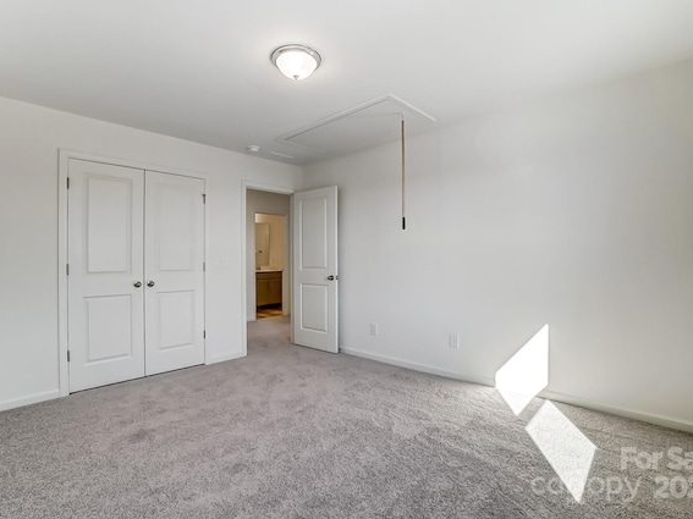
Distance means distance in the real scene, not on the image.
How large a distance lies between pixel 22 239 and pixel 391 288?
11.1 feet

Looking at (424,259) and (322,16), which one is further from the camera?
(424,259)

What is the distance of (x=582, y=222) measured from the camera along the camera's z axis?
267 cm

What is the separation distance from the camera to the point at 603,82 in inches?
101

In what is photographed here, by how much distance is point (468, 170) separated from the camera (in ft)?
10.9

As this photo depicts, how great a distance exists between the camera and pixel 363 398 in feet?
9.71

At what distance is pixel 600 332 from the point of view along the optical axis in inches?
102

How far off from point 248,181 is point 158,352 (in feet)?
7.34

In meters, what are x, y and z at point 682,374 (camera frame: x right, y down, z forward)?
(2.28, 0.78, 2.30)

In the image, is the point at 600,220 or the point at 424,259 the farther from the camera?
the point at 424,259

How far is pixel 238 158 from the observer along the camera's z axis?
4.35 meters

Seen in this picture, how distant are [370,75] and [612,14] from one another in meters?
1.42

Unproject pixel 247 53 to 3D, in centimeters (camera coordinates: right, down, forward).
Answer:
(-63, -131, 222)

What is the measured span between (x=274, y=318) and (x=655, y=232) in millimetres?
6139

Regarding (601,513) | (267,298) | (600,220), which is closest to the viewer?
(601,513)

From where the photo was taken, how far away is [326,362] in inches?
159

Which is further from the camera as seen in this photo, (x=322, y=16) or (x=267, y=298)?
(x=267, y=298)

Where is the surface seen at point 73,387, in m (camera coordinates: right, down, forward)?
(-2.45, 1.15, 3.20)

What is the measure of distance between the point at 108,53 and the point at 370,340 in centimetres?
349

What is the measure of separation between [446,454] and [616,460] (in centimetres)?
97

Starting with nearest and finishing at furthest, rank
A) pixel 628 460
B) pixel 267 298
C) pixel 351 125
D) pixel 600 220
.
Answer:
pixel 628 460, pixel 600 220, pixel 351 125, pixel 267 298

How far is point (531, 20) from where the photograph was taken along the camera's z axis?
1.90m

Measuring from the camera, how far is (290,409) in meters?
2.75
